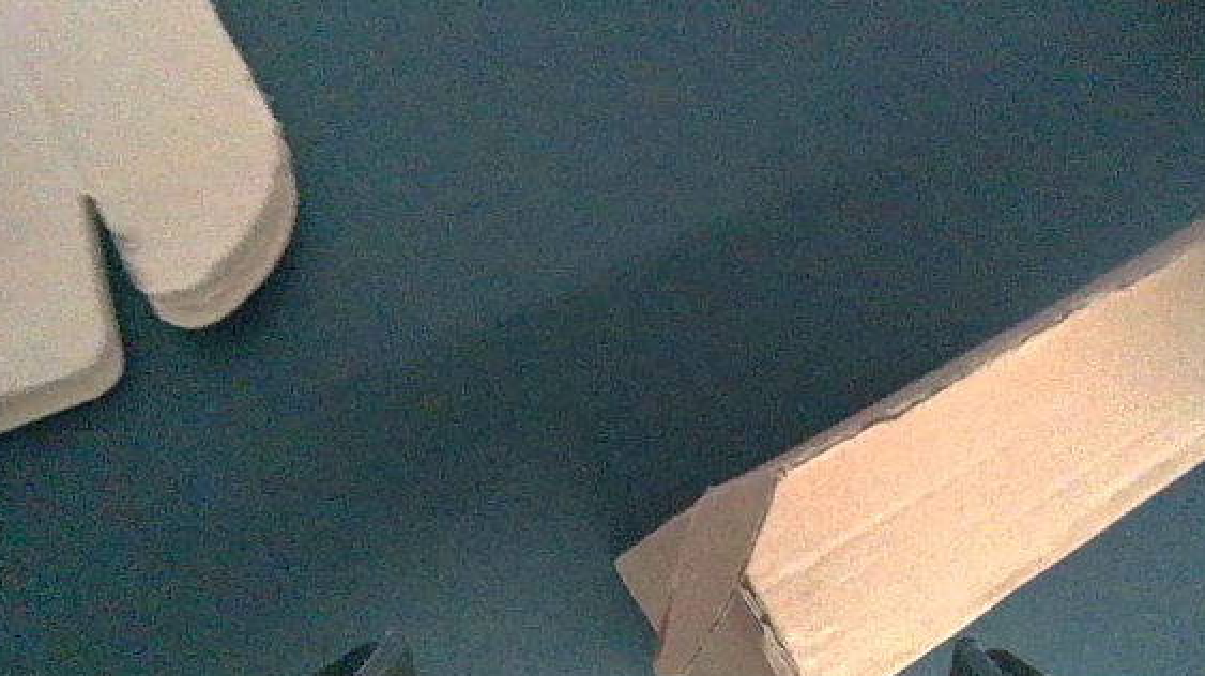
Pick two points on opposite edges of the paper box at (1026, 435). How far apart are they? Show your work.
Actual size ~ 5.2 cm
Endpoints: (978, 349), (1086, 542)
Apparent size = sqrt((1086 - 978)**2 + (542 - 349)**2) = 221 px
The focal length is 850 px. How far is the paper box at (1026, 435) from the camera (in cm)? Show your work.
Distance = focal length * actual size / apparent size = 850 * 5.2 / 221 = 20.0 cm
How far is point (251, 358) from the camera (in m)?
0.26
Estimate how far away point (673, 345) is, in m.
0.29
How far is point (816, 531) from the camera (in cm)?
18.3
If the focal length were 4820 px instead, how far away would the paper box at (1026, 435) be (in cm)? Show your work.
Distance = focal length * actual size / apparent size = 4820 * 5.2 / 221 = 113.4 cm
